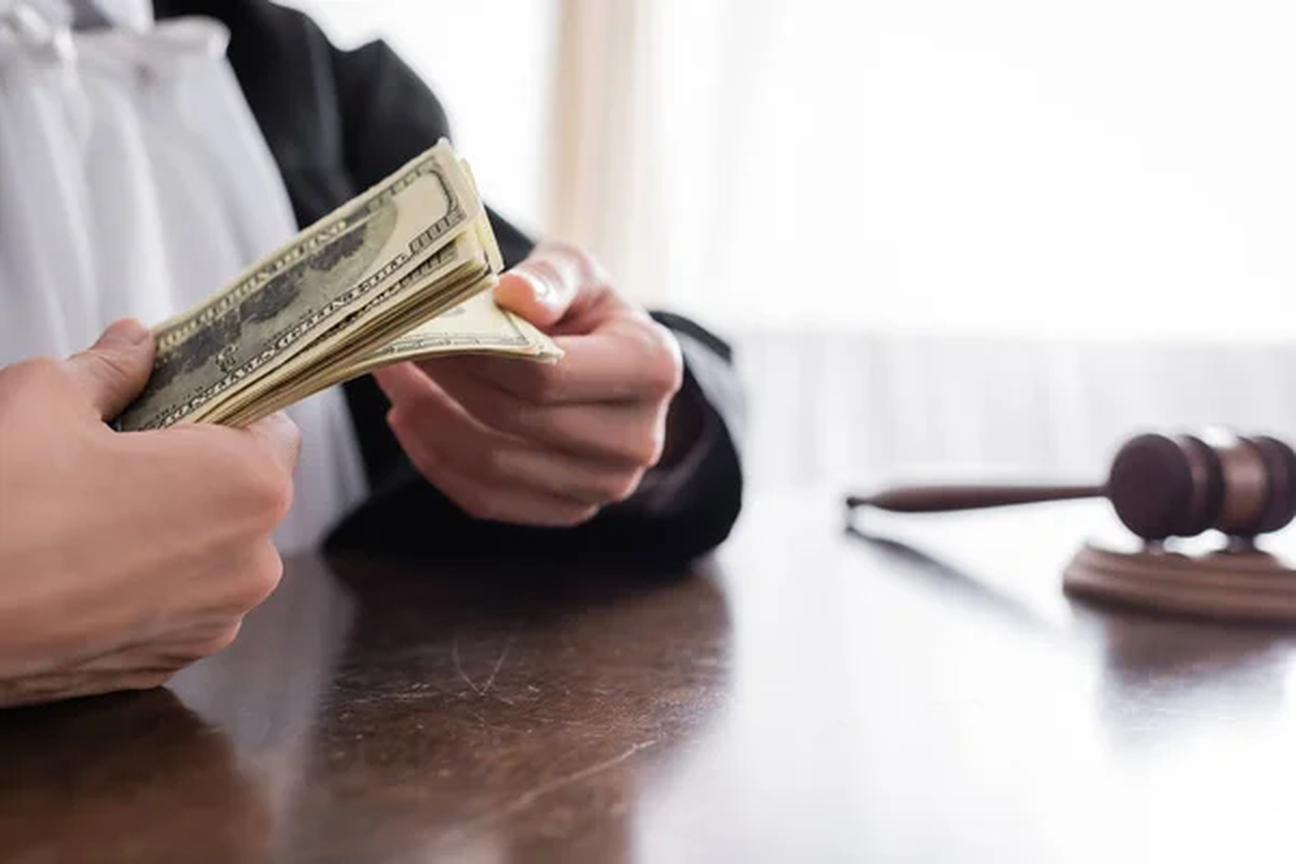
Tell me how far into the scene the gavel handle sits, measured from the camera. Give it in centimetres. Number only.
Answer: 84
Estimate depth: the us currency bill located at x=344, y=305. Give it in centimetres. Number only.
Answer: 55
